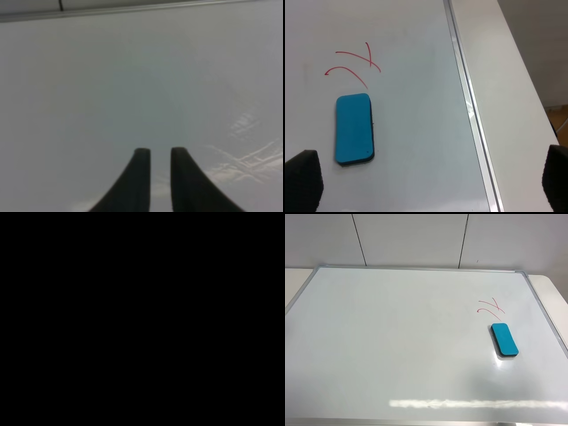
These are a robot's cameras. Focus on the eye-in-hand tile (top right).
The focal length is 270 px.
In reality, the eraser seen at (353,130) is 2.1 inches wide.
From the camera's viewpoint, the closer of the eraser seen at (353,130) and the cream tabletop seen at (505,88) is the eraser.
The estimated depth of the notes seen at (359,56) from the camera is 20.7 inches.
